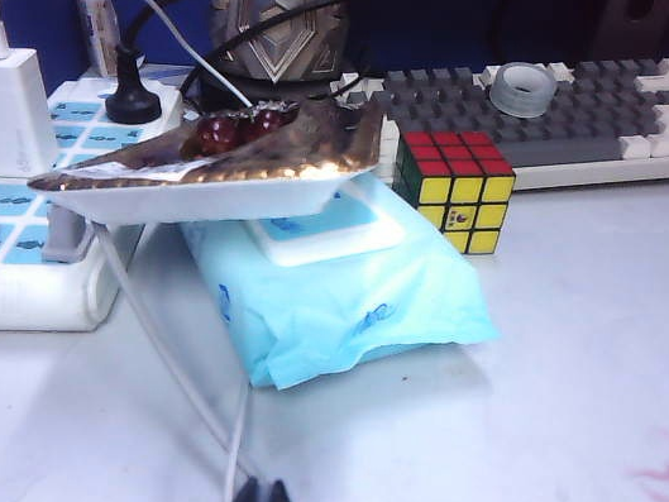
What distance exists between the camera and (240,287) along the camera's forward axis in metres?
0.254

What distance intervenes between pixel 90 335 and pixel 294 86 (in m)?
0.288

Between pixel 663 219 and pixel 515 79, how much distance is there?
148 millimetres

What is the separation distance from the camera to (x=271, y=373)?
23.8 cm

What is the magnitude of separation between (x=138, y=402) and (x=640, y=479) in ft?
0.704

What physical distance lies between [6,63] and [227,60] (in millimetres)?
202

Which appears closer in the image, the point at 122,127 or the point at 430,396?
the point at 430,396

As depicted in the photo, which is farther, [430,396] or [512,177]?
[512,177]

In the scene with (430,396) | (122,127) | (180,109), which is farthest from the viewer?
(180,109)

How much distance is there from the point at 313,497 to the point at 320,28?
0.374 meters

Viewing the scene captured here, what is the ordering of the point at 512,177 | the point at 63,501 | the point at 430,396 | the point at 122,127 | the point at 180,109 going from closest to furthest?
the point at 63,501 → the point at 430,396 → the point at 512,177 → the point at 122,127 → the point at 180,109

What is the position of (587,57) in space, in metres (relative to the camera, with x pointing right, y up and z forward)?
(0.242, 0.185, 0.560)

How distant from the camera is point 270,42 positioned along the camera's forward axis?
46.9cm

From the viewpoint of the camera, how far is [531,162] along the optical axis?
15.92 inches

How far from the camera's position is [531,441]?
0.817 ft

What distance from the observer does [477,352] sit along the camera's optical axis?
28.9 cm

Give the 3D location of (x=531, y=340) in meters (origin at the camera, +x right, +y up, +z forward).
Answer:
(0.101, -0.046, 0.298)

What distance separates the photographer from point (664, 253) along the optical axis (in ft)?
1.194

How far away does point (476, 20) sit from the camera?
0.592m

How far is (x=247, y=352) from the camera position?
243 mm

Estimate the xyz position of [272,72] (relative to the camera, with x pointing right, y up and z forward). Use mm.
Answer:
(-52, 150, 483)

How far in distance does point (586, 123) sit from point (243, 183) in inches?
11.70
